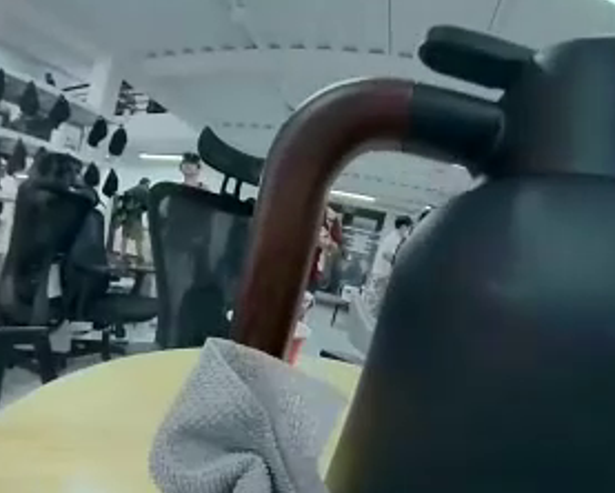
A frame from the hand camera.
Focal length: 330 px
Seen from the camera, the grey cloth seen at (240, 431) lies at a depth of 9 centimeters.
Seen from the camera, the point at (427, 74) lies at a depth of 314 centimeters.
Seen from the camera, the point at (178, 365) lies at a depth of 33 centimeters.
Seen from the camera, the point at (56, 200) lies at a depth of 128 centimeters.
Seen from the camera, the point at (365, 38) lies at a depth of 297 centimeters.
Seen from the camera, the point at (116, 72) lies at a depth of 332 centimeters.
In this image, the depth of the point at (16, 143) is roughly 194 centimeters.
